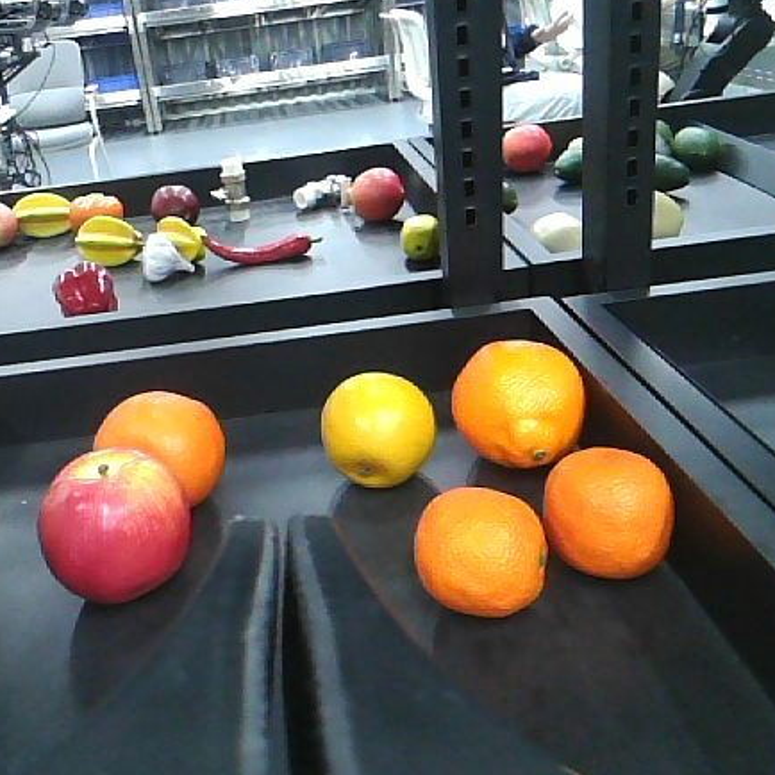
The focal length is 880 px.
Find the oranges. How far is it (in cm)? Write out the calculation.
Pixel: (481, 550)
Opposite edges: (415, 552), (547, 552)
Span in the image = 547 - 415 = 132 px
Physical span ≈ 7.2 cm
Depth = focal length · physical span / span in the image = 880 · 7.2 / 132 = 48.0 cm
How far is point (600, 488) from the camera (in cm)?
50.5
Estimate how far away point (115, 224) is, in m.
1.274
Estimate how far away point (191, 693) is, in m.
0.075
